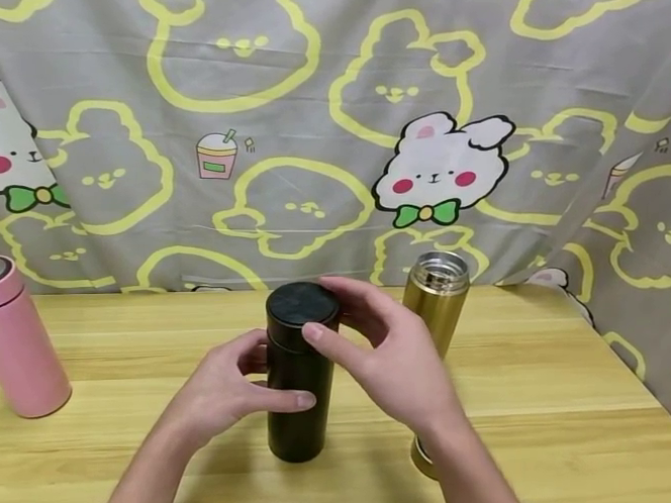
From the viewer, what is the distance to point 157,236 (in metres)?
0.677

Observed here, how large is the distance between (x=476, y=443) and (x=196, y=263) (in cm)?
51.4

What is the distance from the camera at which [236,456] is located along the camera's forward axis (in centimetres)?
50.8

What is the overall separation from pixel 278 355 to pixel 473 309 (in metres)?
0.428

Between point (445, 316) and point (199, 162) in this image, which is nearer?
point (445, 316)

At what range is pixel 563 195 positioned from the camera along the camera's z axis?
0.710m

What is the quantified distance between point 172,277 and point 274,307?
299mm

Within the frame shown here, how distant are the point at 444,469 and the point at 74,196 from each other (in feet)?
1.793

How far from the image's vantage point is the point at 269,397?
1.342 ft

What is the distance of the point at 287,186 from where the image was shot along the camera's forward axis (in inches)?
26.25

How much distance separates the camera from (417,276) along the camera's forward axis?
1.662 ft

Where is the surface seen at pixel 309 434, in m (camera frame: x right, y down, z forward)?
(-0.027, 0.211, 0.490)

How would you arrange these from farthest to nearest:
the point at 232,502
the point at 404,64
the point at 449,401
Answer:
1. the point at 404,64
2. the point at 232,502
3. the point at 449,401

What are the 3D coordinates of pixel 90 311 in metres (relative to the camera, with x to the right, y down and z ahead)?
(-0.361, 0.098, 0.664)

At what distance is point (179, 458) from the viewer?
38.0cm

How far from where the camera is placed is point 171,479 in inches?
14.71

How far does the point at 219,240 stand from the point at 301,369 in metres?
0.344

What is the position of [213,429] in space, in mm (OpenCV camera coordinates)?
(-104, 168, 394)

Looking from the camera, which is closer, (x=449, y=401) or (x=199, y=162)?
(x=449, y=401)

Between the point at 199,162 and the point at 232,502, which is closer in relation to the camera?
the point at 232,502

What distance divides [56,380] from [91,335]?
110mm

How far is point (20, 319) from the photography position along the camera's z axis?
44.6 centimetres

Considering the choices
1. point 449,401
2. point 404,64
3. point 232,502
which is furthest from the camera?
point 404,64
